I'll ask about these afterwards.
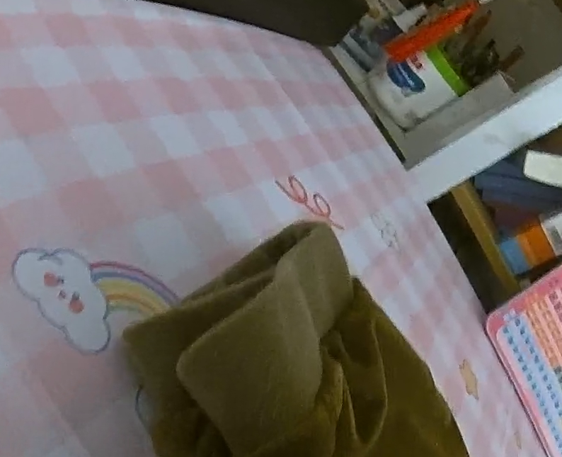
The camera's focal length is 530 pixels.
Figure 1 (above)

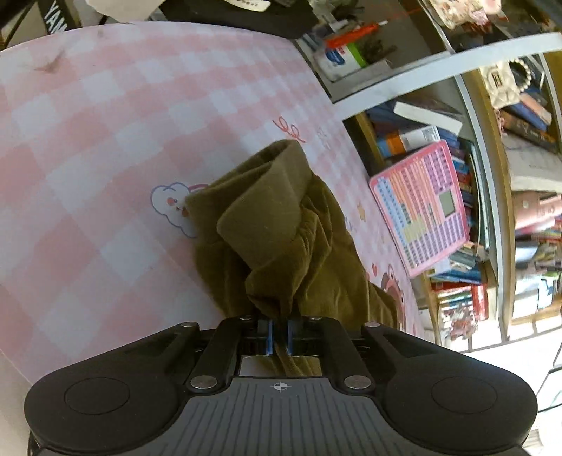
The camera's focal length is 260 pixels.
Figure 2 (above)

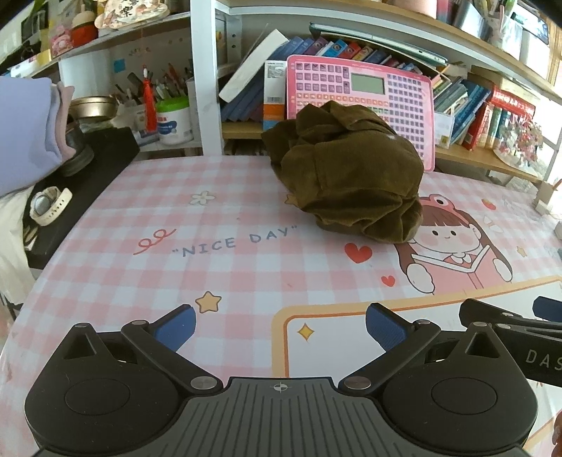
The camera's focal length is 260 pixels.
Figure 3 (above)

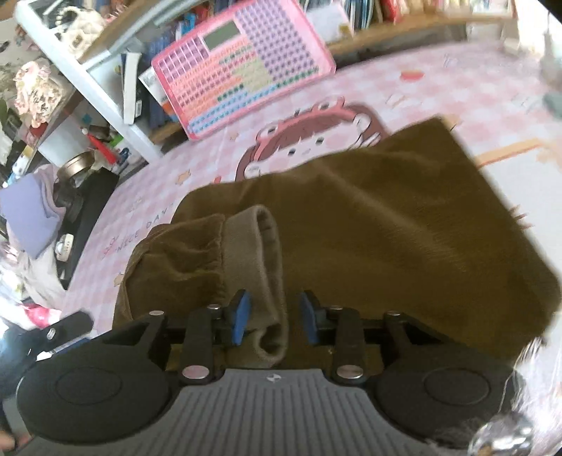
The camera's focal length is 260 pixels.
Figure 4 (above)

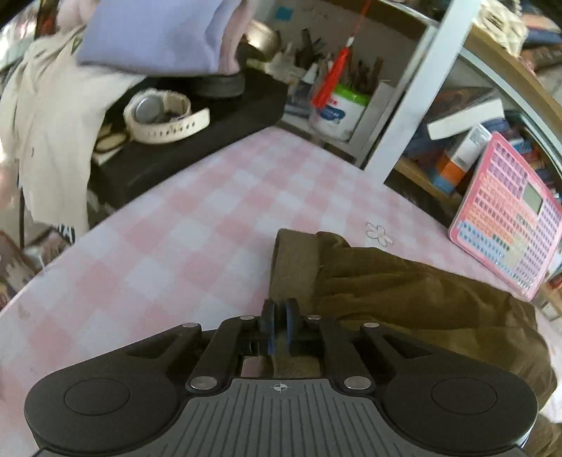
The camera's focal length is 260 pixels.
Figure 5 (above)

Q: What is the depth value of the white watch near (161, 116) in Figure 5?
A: 25.4 cm.
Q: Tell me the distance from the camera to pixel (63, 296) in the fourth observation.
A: 51.4 cm.
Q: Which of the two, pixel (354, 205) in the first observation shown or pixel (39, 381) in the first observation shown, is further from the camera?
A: Pixel (354, 205) in the first observation shown.
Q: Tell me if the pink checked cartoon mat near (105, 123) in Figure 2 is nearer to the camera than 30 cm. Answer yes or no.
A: Yes.
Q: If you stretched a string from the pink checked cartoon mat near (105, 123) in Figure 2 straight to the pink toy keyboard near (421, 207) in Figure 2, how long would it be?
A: 61.4 cm.
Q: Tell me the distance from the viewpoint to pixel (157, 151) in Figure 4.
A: 58.4 cm.
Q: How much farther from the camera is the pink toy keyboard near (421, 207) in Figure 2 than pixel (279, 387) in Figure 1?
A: 41.4 cm.
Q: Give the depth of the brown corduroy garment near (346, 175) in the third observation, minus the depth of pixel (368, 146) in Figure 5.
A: -17.8 cm.
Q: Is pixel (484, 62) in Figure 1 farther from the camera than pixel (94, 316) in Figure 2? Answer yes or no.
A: Yes.
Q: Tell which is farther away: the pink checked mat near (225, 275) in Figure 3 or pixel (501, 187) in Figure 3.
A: Pixel (501, 187) in Figure 3.
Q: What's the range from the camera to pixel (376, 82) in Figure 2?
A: 44.8 cm.
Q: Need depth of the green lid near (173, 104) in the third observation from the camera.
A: 48.6 cm.
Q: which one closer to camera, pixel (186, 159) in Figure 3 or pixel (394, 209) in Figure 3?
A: Pixel (394, 209) in Figure 3.
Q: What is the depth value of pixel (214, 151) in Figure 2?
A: 19.6 cm.
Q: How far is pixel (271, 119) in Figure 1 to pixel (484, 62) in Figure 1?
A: 47.7 cm.
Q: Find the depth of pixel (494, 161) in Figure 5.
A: 32.2 cm.
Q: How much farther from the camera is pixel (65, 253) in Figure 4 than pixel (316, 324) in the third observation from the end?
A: 27.3 cm.
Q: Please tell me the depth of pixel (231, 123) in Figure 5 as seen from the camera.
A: 29.4 cm.
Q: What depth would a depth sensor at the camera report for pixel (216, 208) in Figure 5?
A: 22.9 cm.
